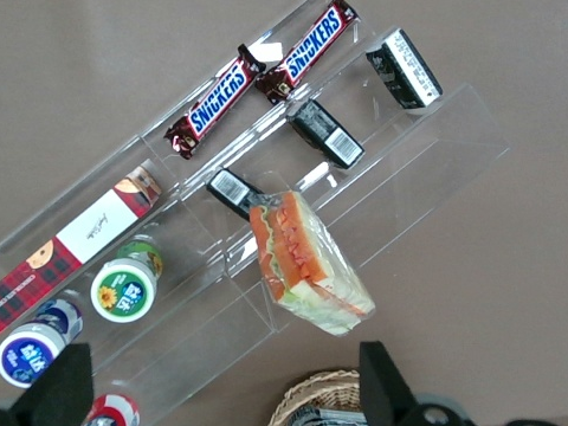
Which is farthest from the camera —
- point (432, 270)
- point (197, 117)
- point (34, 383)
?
point (432, 270)

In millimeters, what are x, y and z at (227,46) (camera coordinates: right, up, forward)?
(-67, 198, 530)

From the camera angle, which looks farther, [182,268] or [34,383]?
[182,268]

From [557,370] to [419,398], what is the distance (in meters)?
0.198

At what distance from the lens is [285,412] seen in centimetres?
54.9

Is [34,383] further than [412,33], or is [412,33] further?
[412,33]

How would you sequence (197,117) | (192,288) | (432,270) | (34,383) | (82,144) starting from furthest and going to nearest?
(432,270), (192,288), (82,144), (197,117), (34,383)

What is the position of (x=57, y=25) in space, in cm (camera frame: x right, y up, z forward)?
(-26.3, 21.8, 50.2)

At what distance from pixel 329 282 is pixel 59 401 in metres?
0.231

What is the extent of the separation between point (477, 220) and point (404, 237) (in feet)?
0.327

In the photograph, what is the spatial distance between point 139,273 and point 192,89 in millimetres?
246

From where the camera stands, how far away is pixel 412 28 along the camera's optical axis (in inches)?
21.75

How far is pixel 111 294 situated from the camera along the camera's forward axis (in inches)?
15.45

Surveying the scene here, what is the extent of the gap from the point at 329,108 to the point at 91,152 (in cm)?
29.2

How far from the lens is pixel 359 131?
1.846 feet

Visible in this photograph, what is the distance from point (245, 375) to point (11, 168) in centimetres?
39.2

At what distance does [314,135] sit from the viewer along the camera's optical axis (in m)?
0.422

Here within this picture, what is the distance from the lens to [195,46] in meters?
0.526

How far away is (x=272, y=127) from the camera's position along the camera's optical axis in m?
0.551

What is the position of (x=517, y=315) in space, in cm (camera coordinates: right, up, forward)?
(31.5, -13.8, 63.8)

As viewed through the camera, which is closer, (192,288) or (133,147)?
(133,147)

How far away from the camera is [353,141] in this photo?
16.85 inches

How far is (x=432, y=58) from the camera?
1.844ft
